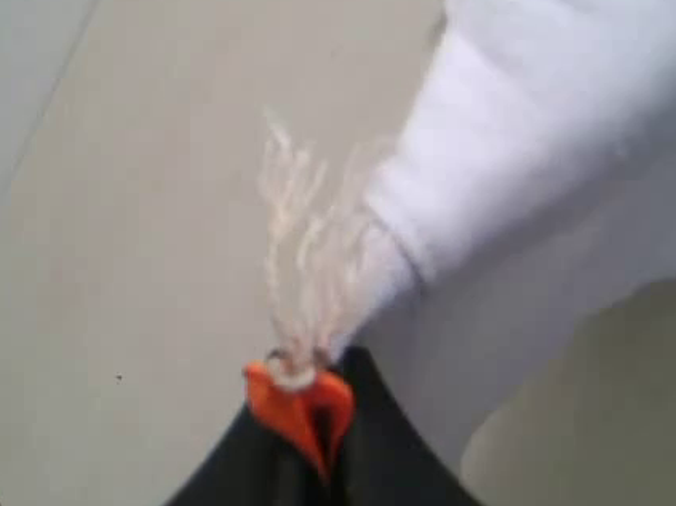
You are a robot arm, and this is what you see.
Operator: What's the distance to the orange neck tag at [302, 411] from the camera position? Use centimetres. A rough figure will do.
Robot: About 10 cm
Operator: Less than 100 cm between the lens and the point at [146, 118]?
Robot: Yes
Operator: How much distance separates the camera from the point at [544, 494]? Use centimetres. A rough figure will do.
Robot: About 41 cm
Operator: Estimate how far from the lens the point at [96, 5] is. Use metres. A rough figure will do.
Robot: About 0.61 m
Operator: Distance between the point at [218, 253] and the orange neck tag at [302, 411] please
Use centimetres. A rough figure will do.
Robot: About 44 cm
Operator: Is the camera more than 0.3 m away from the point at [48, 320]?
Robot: Yes
